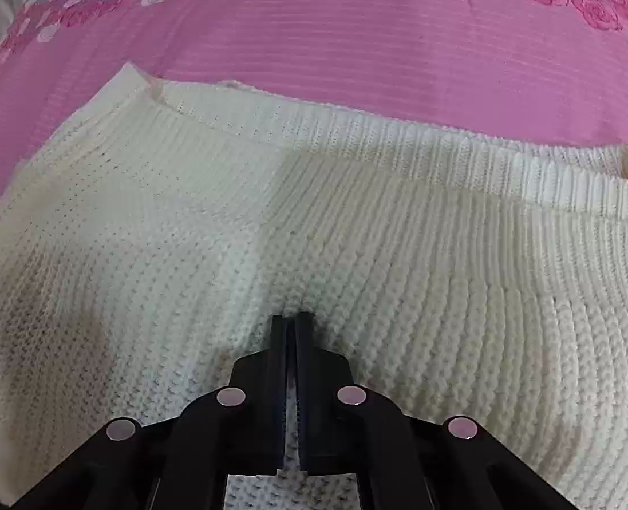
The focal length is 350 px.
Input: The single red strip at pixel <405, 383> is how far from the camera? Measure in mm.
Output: not in view
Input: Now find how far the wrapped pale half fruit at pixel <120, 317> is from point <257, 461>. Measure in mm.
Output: not in this picture
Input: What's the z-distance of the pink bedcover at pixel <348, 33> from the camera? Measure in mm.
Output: 158
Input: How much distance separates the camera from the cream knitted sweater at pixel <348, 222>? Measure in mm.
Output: 128
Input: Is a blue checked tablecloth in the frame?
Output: no
